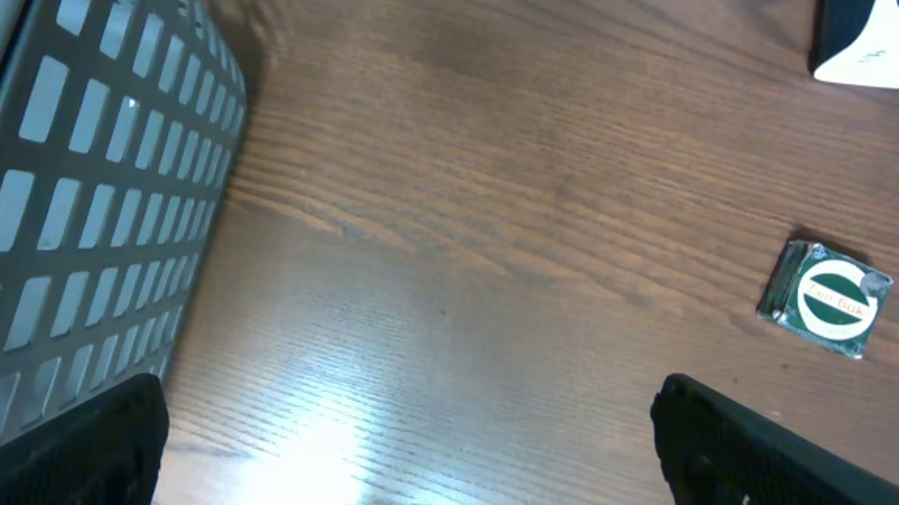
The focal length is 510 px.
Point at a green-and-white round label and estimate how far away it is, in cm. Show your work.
Position in the image: (839, 309)
Opposite edges: (818, 265), (853, 338)
Apparent span = √((853 − 818)² + (338 − 265)²) = 81 px
Real span ≈ 5.6 cm
Depth = focal length × real span / apparent span = 510 × 5.6 / 81 = 35.3 cm
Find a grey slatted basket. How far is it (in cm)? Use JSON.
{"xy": [67, 201], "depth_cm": 18.4}
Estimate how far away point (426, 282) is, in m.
0.38
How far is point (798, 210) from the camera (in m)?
0.38
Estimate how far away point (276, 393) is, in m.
0.38
